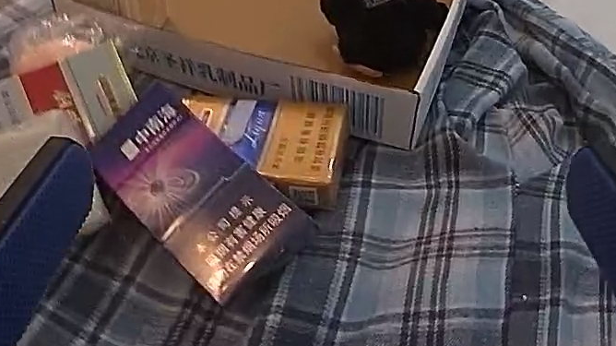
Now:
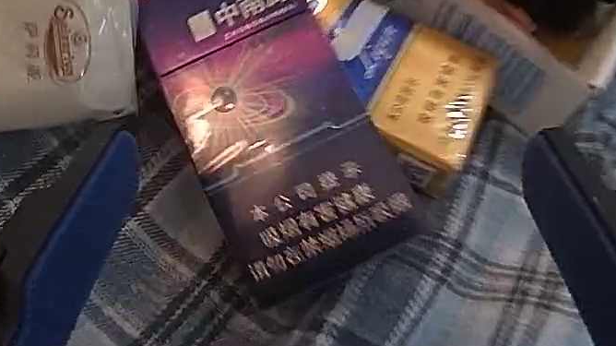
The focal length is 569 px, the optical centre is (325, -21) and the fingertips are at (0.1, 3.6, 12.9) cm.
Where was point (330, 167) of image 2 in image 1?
[234, 204]
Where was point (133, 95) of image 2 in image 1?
[104, 210]
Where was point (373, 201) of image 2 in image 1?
[266, 215]
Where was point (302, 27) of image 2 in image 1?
[190, 127]
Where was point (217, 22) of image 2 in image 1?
[138, 143]
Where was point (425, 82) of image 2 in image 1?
[294, 136]
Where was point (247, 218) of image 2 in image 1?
[194, 254]
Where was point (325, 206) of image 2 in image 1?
[238, 228]
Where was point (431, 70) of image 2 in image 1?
[296, 128]
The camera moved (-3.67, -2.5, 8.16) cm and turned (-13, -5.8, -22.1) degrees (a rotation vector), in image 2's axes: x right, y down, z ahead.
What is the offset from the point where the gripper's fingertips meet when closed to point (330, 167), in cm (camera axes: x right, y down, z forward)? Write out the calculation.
In image 1: (234, 204)
Lens distortion: large, but it has little effect on this depth
With the camera's turn undone = (234, 204) rotated by (13, 5.8, 22.1) degrees = (246, 30)
Shift in y = 30 - 167 = -137 px
Pixels from centre = 30 - (-21) = 51 px
Depth = (focal length * move down - pixels from centre * move ahead) / shift = (569 * (-2.5) - 51 * 8.16) / (-137) = (-1422.5 - 416.16) / (-137) = -1838.66 / (-137) = 13.4 cm
Right of the camera ≈ 0.1 cm
Down from the camera ≈ 4.6 cm
From the fingertips = (right, down, depth) - fingertips = (0.1, 4.6, 13.4) - (0.1, 3.6, 12.9) = (0.0, 1.0, 0.5) cm
Is that point where the fingertips would close? maybe
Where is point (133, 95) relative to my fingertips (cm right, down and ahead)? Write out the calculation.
In image 1: (104, 210)
Lens distortion: too large to triangulate
Estimated depth ≈ 15.9 cm
Right of the camera ≈ -5.7 cm
Down from the camera ≈ 3.4 cm
From the fingertips = (right, down, depth) - fingertips = (-5.7, 3.4, 15.9) - (0.1, 3.6, 12.9) = (-5.8, -0.2, 3.0) cm
Is that point where the fingertips would close? no
